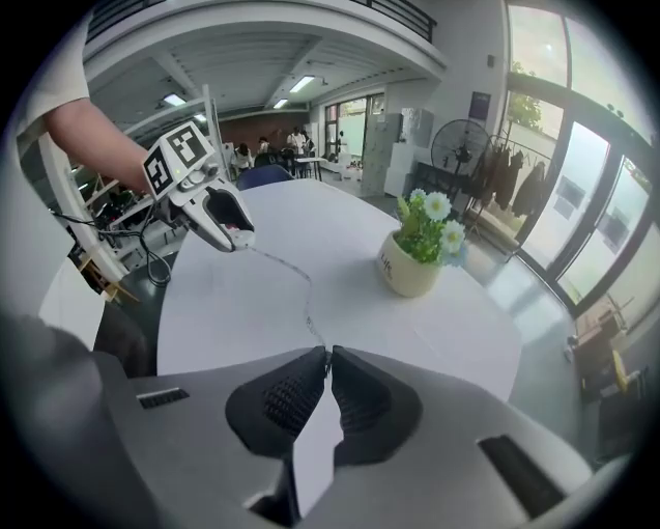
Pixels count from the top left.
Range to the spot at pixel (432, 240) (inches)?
7.4in
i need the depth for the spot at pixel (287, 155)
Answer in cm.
227.6cm
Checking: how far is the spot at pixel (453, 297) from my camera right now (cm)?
27.3cm
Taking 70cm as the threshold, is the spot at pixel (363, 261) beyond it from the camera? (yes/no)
no
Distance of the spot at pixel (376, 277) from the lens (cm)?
31.2cm
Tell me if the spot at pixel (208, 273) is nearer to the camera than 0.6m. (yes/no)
yes
